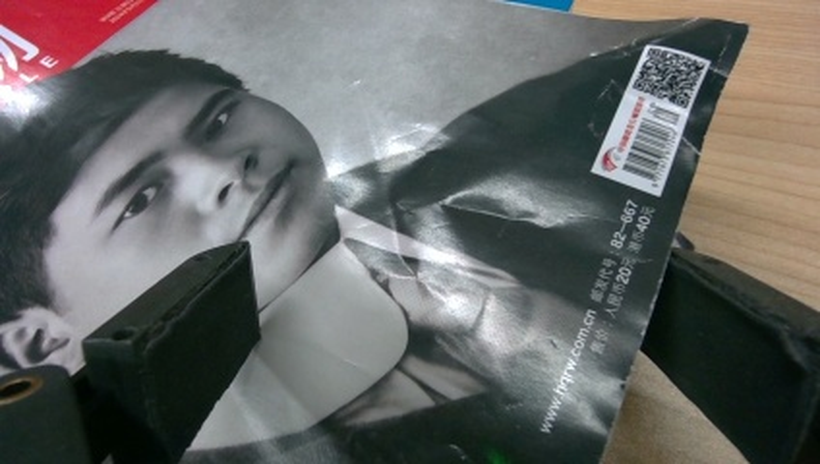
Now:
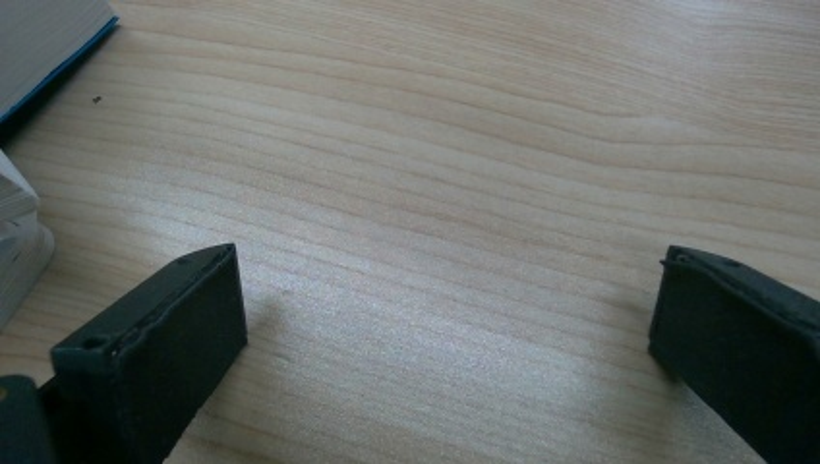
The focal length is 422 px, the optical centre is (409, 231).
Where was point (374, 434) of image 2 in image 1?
out of view
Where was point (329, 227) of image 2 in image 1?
out of view
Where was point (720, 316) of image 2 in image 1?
on the gripper
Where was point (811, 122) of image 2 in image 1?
out of view
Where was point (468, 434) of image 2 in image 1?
out of view
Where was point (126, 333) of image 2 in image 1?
on the gripper
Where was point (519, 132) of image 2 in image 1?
out of view
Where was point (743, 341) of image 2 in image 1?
on the gripper
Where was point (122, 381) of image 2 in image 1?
on the gripper
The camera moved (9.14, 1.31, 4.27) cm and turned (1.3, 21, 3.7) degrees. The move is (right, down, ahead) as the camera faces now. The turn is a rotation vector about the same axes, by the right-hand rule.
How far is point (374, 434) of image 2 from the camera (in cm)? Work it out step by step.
Same point in image 1: out of view, so can't triangulate
Estimated depth ≈ 8.8 cm
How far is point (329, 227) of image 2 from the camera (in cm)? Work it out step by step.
Same point in image 1: out of view, so can't triangulate
Estimated depth ≈ 10.9 cm
